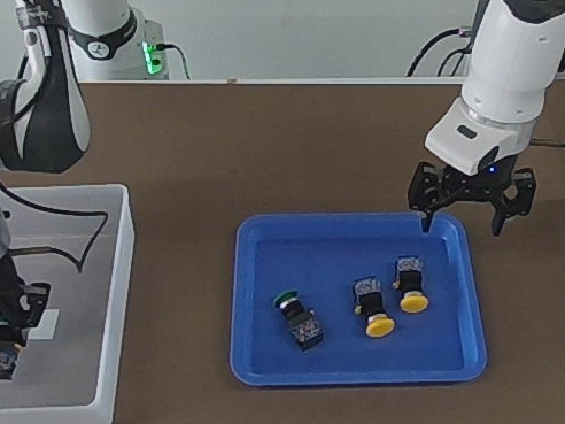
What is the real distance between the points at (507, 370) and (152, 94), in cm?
74.0
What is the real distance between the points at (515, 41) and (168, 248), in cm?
59.1
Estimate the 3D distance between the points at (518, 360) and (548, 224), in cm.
23.7
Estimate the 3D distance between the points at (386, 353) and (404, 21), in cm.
124.0
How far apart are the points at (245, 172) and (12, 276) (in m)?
0.41
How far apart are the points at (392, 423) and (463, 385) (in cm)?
10.9
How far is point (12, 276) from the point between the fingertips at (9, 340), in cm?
14.2
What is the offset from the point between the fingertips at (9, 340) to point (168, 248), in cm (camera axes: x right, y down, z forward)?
17.4, -11.2, 13.0
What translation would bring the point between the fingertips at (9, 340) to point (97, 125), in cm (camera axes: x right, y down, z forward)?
2.4, -31.2, 27.0
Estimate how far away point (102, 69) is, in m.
1.33
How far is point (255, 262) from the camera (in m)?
1.01
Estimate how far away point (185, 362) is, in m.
0.93
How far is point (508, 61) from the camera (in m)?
0.68
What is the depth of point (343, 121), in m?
1.20
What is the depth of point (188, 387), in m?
0.91
